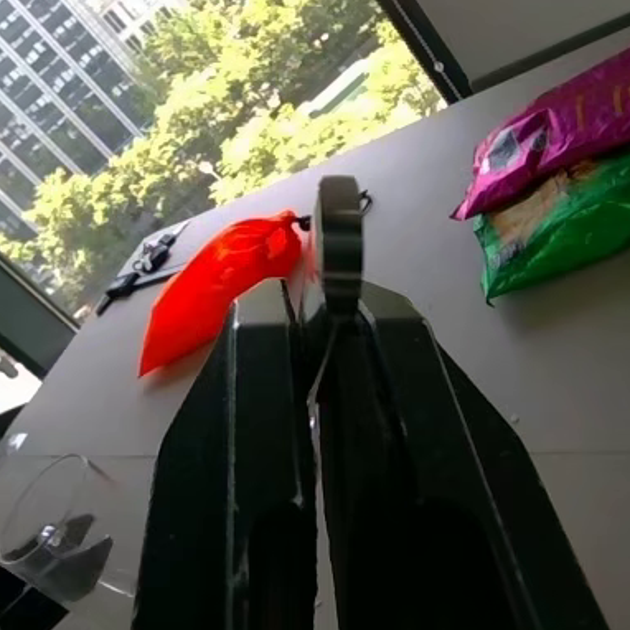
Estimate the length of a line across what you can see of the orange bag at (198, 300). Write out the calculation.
True size ≈ 20.3 cm
Opposite edges: (142, 350), (296, 216)
Size in pixels = √((296 − 142)² + (350 − 216)²) = 204 px
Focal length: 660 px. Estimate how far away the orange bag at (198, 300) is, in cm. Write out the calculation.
Distance from the camera = focal length × true size / size in pixels = 660 × 20.3 / 204 = 65.7 cm
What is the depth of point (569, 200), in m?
0.381
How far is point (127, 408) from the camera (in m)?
0.658
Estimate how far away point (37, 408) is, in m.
0.829
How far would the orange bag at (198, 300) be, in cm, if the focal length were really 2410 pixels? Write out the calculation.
Distance from the camera = focal length × true size / size in pixels = 2410 × 20.3 / 204 = 239.8 cm
